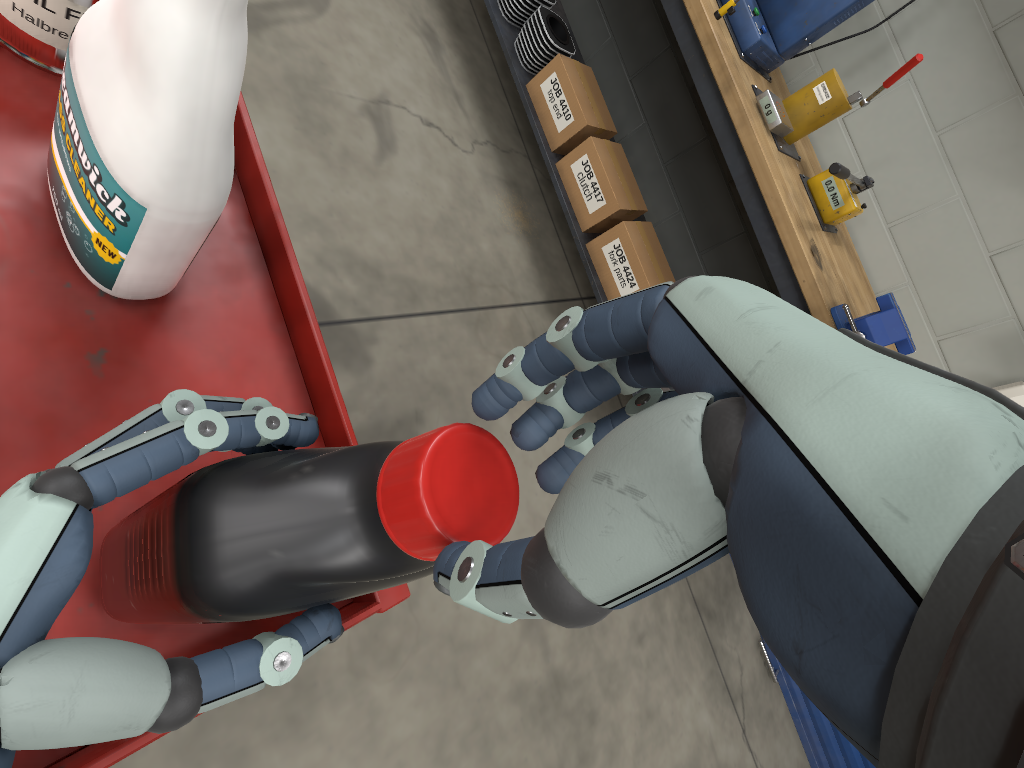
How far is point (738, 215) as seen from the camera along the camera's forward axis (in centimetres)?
207.9

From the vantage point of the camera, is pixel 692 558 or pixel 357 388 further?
pixel 357 388

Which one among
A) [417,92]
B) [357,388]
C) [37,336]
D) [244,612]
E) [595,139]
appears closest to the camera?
[244,612]

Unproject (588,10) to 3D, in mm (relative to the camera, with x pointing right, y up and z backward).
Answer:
(330, 1610, -2331)

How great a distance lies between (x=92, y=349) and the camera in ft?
0.97

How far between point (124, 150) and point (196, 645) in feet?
0.81

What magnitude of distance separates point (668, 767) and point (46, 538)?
2107mm

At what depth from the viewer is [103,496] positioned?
5.88 inches

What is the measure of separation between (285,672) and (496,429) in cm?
150.9

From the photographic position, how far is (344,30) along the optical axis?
5.755 ft

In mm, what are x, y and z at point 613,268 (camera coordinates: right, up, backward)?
(336, 382, -1788)

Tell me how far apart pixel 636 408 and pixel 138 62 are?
23.1 cm

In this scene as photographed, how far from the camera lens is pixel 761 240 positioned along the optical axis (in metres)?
1.42

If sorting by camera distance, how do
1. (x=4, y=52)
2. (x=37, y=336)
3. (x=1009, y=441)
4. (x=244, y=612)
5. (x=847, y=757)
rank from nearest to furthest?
1. (x=1009, y=441)
2. (x=244, y=612)
3. (x=37, y=336)
4. (x=4, y=52)
5. (x=847, y=757)

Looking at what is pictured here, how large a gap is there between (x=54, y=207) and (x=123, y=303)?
5.9 centimetres

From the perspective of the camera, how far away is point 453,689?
1314 millimetres

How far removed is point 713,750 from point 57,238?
2.36 meters

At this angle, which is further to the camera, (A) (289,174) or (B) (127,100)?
(A) (289,174)

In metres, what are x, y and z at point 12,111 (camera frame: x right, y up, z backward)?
(-0.281, 0.154, -0.305)

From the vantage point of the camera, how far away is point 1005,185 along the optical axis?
1.58 m

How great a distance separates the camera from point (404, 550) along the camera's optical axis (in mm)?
160

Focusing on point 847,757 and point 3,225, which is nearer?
point 3,225

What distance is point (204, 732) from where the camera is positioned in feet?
3.15
